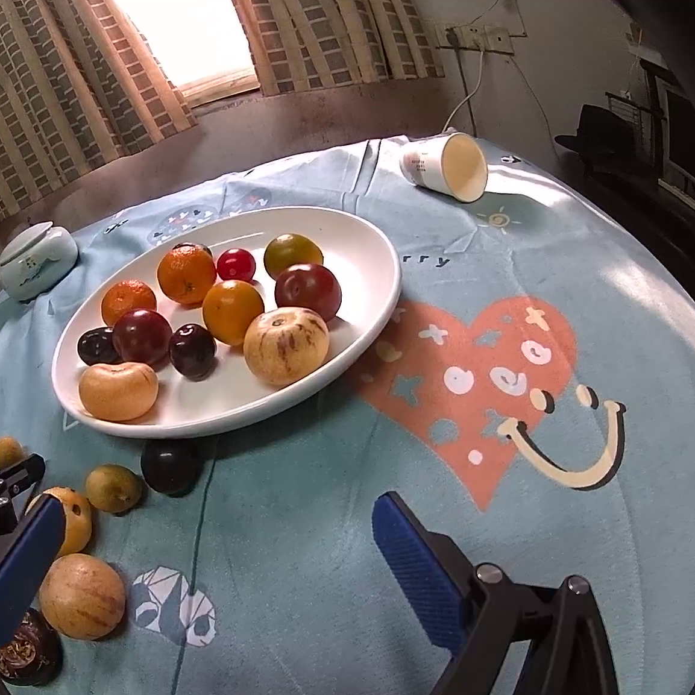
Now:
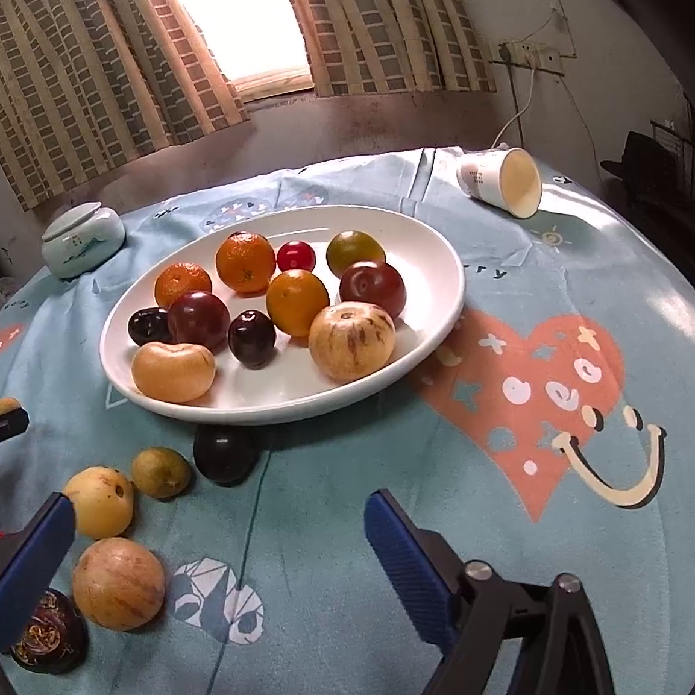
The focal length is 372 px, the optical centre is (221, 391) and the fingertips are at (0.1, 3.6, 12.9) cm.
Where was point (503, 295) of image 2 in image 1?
[445, 283]
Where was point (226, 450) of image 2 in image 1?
[170, 464]
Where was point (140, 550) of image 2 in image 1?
[97, 563]
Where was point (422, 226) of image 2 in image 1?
[360, 222]
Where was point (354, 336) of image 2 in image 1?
[283, 343]
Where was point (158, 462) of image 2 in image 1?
[108, 480]
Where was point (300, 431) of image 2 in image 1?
[241, 438]
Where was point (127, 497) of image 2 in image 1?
[85, 514]
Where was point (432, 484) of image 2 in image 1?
[372, 482]
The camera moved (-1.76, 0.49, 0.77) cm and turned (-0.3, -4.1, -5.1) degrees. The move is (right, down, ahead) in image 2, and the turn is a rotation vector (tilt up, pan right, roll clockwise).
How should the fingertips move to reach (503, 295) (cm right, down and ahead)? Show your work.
In image 1: (445, 283)
Lens distortion: too large to triangulate
Depth ≈ 19.1 cm
Right of the camera ≈ 19.0 cm
Down from the camera ≈ -6.5 cm
From the fingertips = (right, down, depth) − fingertips = (19.0, -6.5, 19.1) − (0.1, 3.6, 12.9) = (18.9, -10.1, 6.2) cm
Between the fingers? no
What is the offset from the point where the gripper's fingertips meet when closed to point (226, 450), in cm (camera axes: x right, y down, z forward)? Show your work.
In image 1: (170, 464)
Lens distortion: small
With the camera's turn undone = (170, 464) rotated by (0.3, 4.1, 5.1) degrees = (191, 458)
Disparity in x = 191 − 226 = -35 px
Pixels from centre = 191 − 221 = -30 px
Depth = (focal length × move right − pixels from centre × move ahead) ÷ disparity = (372 × (-1.76) − (-30) × 0.77) ÷ (-35) = (-654.72 − (-23.1)) ÷ (-35) = -631.62 ÷ (-35) = 18.0 cm
Right of the camera = (x − centre x) × depth ÷ focal length = (226 − 221) × 18.0 ÷ 372 = 0.2 cm
Down from the camera = (y − centre y) × depth ÷ focal length = (450 − 391) × 18.0 ÷ 372 = 2.9 cm
From the fingertips = (right, down, depth) − fingertips = (0.2, 2.9, 18.0) − (0.1, 3.6, 12.9) = (0.1, -0.7, 5.1) cm
Between the fingers? no
